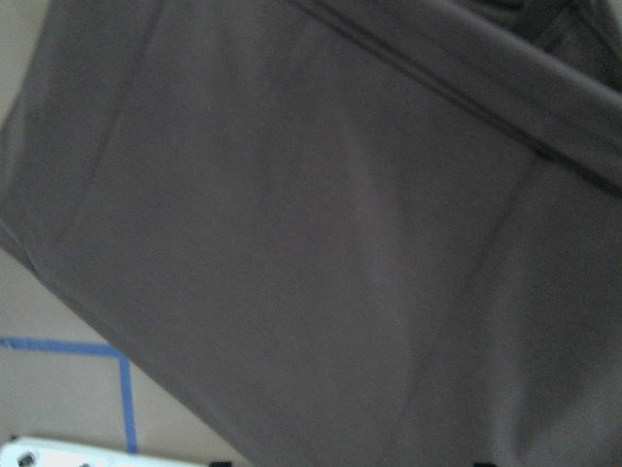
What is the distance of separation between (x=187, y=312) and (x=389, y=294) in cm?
15.7

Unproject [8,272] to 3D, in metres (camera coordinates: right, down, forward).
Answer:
(-0.291, 0.039, 0.429)

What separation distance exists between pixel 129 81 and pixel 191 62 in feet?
0.178

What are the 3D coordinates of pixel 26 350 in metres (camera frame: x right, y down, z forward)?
(-0.277, 0.115, 0.434)

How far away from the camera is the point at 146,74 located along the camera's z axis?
1.058 ft

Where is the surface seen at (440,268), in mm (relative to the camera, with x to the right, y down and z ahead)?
(78, 22, 274)

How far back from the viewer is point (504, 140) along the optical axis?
0.255 m

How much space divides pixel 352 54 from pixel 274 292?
164mm

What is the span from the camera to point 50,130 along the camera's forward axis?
360mm

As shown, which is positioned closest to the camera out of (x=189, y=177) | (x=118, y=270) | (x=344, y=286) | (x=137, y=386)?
(x=344, y=286)

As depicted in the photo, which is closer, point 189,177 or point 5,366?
point 189,177

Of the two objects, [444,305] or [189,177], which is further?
[189,177]

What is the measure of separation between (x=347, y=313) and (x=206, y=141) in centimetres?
15.4

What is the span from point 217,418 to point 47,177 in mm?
241

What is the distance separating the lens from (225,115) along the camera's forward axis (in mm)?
309

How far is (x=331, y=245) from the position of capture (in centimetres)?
29.6

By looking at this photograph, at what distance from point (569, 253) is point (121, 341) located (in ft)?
1.095

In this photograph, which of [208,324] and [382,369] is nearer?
[382,369]

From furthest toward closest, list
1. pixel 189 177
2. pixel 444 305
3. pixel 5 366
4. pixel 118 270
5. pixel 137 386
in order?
1. pixel 5 366
2. pixel 137 386
3. pixel 118 270
4. pixel 189 177
5. pixel 444 305

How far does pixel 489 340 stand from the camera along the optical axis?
0.270m

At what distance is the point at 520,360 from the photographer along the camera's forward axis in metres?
0.266

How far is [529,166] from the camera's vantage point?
0.253 metres

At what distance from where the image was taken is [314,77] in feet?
0.931
